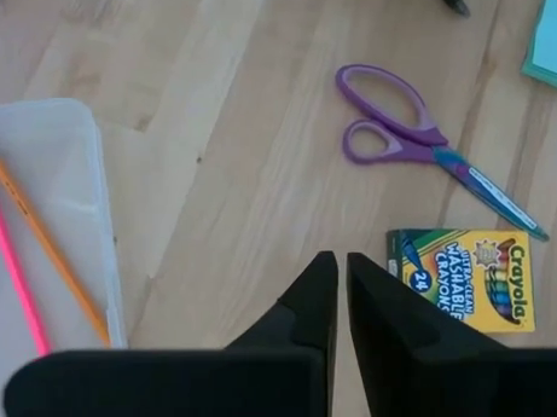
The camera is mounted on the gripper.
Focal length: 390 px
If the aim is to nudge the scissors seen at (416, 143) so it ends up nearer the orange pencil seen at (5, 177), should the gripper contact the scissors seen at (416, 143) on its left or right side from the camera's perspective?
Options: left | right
right
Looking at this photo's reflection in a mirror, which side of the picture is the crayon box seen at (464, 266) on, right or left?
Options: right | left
left
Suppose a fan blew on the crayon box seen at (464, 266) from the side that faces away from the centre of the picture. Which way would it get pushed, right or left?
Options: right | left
left
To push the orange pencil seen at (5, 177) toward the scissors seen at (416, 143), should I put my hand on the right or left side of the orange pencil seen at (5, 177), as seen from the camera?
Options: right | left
left
